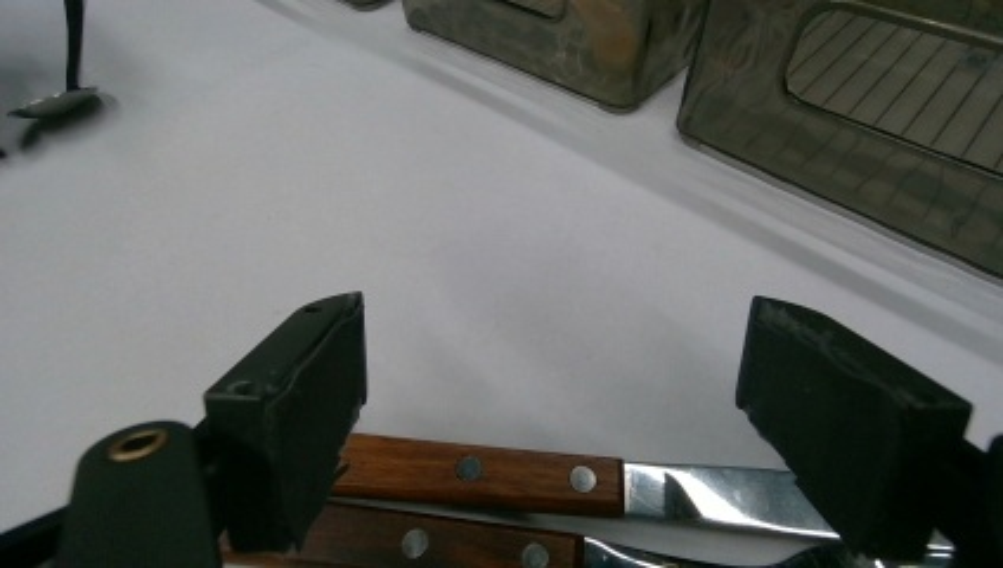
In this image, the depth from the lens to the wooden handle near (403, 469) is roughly 12 cm.
